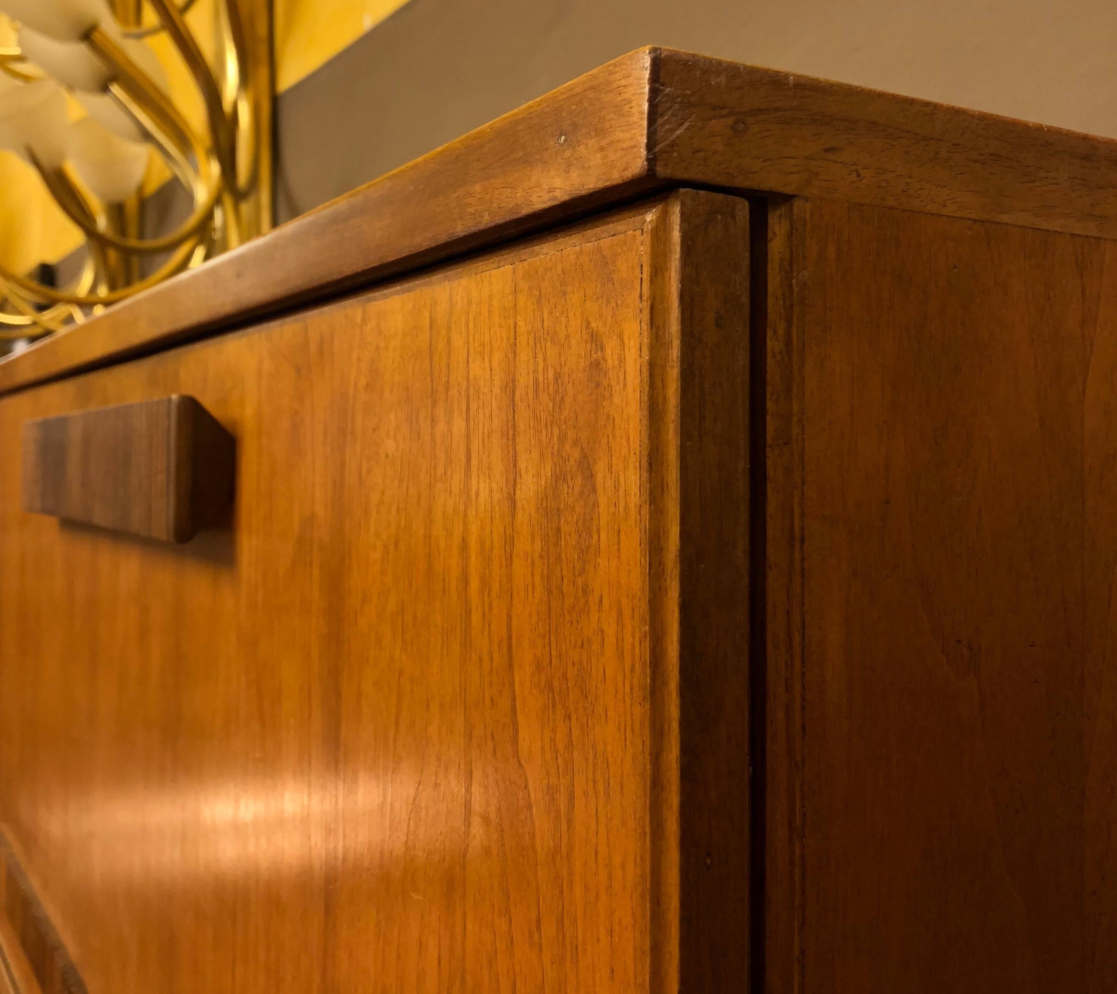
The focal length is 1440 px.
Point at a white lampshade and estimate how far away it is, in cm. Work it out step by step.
Pixel: (84, 60)
Edges: (22, 51), (164, 73)
Apparent span = √((164 - 22)² + (73 - 51)²) = 144 px
Real span ≈ 8.5 cm
Distance from the camera = focal length × real span / apparent span = 1440 × 8.5 / 144 = 85.0 cm
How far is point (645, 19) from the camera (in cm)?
62.8
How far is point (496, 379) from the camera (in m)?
0.377
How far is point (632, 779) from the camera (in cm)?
35.7
